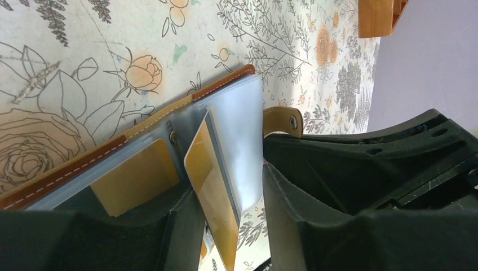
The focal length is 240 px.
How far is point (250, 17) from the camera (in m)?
0.170
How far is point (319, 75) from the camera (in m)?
0.292
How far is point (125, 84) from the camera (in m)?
0.107
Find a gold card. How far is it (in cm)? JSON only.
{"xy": [145, 176], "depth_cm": 10.9}
